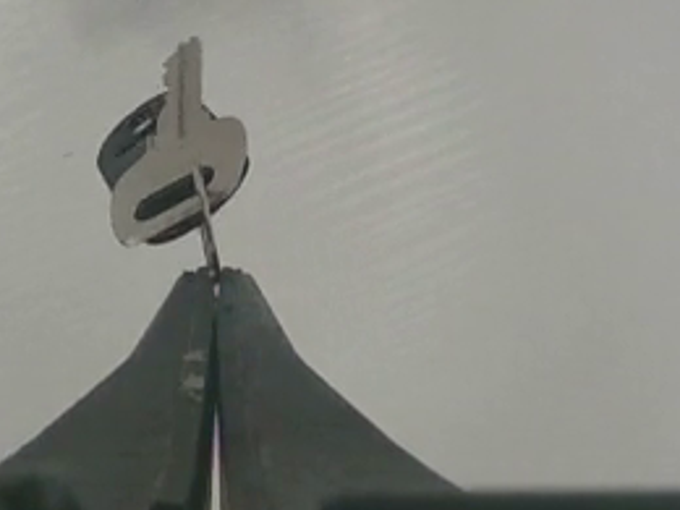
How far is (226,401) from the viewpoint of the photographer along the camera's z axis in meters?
0.10

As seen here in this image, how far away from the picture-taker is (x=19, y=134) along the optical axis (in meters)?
0.21

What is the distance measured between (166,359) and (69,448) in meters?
0.02

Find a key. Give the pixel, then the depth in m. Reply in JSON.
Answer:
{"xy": [176, 158], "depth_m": 0.153}

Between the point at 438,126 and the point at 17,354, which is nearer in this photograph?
the point at 438,126

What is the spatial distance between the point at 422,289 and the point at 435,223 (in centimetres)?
2.1

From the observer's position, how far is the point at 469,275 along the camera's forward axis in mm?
262

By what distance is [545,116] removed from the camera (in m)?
0.23

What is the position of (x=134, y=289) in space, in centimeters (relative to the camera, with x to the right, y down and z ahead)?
(-5.0, 0.8, 24.4)

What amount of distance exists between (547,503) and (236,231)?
0.677 feet

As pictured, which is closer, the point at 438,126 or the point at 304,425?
the point at 304,425

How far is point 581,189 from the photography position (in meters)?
0.25

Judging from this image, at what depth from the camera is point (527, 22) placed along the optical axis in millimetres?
217

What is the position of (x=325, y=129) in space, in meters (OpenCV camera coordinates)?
(-0.003, -0.028, 0.225)

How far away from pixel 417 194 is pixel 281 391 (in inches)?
5.83

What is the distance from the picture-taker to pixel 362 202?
0.788ft

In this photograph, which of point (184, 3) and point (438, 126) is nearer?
point (184, 3)

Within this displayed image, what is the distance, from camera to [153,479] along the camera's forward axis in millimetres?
75
